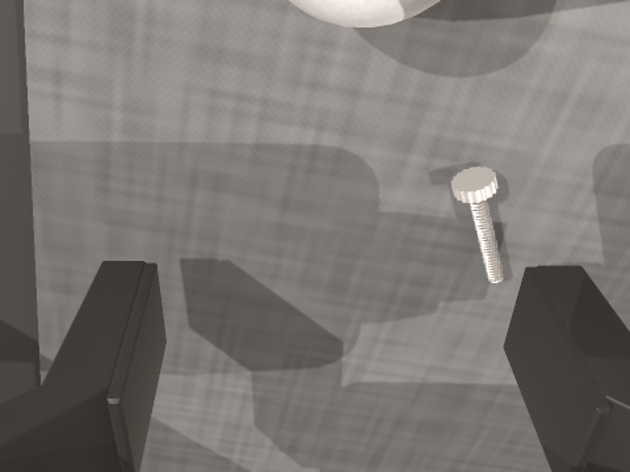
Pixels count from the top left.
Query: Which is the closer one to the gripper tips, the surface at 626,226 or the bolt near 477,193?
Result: the bolt near 477,193
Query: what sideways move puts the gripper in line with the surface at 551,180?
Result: right: 3.7 cm
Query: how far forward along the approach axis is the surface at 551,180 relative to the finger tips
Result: 1.3 cm
